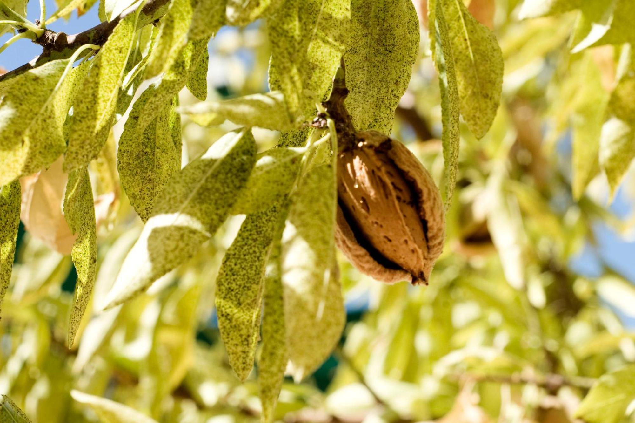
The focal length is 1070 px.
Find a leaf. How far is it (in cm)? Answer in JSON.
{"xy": [312, 273], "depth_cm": 23.4}
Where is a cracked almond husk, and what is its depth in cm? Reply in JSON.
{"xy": [387, 211], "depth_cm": 29.4}
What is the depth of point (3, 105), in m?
0.27
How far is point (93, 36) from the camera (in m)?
0.30
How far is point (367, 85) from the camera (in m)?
0.30
